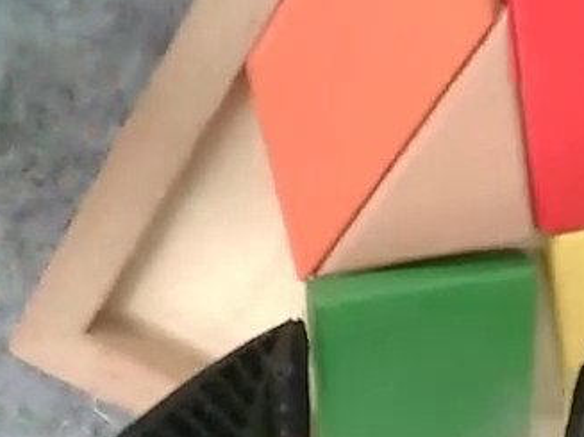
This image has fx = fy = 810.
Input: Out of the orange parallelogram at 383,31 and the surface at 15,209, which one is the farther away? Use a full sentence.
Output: In terms of distance to the camera, between the orange parallelogram at 383,31 and the surface at 15,209 the larger belongs to the surface at 15,209.
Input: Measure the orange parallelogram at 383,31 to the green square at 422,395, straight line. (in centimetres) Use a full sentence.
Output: The segment joining the orange parallelogram at 383,31 and the green square at 422,395 has a length of 5.8 cm.
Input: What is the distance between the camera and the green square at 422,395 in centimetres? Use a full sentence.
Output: The depth at the green square at 422,395 is 13.0 cm.
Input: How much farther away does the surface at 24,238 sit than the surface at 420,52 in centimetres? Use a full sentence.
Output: From the camera, the surface at 24,238 is more distant than the surface at 420,52 by 2.4 cm.
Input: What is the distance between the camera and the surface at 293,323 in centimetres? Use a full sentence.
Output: The camera sees the surface at 293,323 at a depth of 12.7 cm.
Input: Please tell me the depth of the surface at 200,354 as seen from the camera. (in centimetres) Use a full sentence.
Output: From the viewpoint of this photo, the surface at 200,354 is 14.3 cm away.
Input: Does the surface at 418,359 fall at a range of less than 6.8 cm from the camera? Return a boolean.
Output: False
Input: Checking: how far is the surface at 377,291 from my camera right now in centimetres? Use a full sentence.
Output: Along the camera's viewing axis, the surface at 377,291 is 12.4 cm out.
